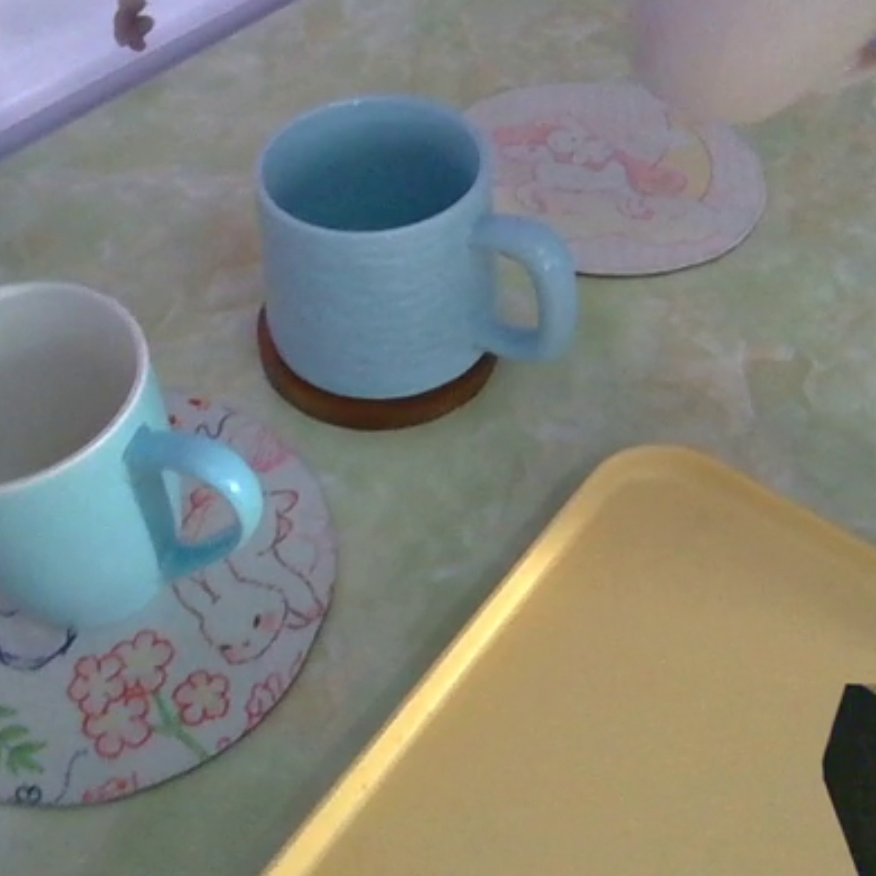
Which way to the wood-look disc at (x=366, y=404) from the tool tip, left or right?

left

In your own frame, how far and which ways do you need to move to touch the smooth yellow plastic tray at (x=679, y=733), in cm? A rough figure will do.

9 cm right, 16 cm down, 13 cm forward

vertical gripper-frame offset to the matt printed coaster at (x=153, y=677), in cm? A rough figure will do.

16 cm down

Estimate the distance between the camera and the matt printed coaster at (x=153, y=677). Measure in cm. A rough figure will do.

30 cm

How far forward, along the gripper's axis, is the wood-look disc at (x=366, y=404) from the tips of the jaws, in cm? A rough figure will do.

25 cm

how much left or right till im lined up with the matt printed coaster at (x=153, y=677)
Measure in cm. A rough figure will do.

8 cm left

